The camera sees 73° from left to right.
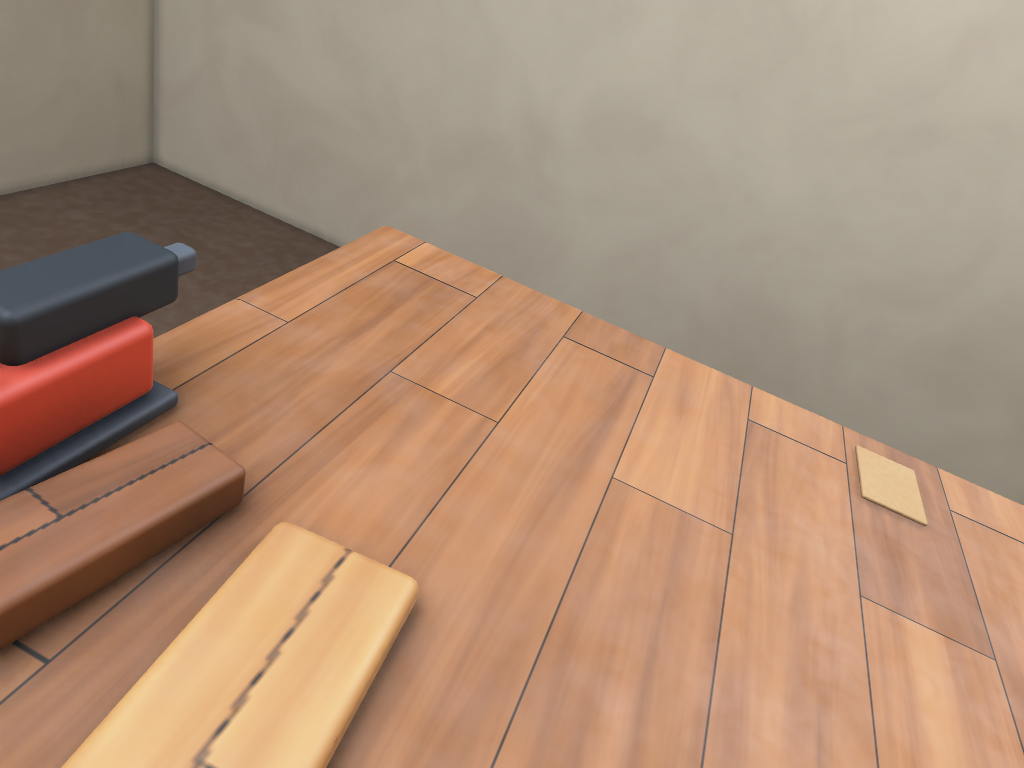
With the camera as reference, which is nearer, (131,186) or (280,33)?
(280,33)

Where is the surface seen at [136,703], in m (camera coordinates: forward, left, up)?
(0.290, 0.156, -0.133)

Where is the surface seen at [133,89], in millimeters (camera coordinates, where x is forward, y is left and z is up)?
(2368, 1285, 1000)

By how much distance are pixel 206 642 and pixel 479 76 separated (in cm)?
199.4

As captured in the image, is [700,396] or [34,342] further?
[700,396]

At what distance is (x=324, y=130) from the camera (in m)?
2.285

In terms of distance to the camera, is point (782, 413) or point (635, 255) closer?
point (782, 413)

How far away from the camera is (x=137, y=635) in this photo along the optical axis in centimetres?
33.6

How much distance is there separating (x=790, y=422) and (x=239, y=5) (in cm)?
224.6

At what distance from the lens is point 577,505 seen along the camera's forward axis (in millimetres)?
507

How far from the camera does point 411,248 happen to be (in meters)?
0.784

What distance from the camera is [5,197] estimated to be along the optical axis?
6.861 ft

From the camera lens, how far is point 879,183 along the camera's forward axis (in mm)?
1800

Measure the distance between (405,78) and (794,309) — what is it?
134.6cm

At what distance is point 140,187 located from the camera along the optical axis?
2393mm

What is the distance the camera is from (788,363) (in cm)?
208.7

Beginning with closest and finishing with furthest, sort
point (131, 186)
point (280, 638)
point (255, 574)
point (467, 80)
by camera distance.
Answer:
point (280, 638) → point (255, 574) → point (467, 80) → point (131, 186)

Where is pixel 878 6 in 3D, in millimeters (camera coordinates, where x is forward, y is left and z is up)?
(1643, -863, 889)

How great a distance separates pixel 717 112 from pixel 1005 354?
39.75 inches

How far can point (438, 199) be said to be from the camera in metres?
2.251

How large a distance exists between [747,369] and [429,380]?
1747mm

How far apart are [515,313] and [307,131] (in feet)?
6.175

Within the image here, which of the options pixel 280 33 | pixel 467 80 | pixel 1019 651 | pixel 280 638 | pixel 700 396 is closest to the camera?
pixel 280 638
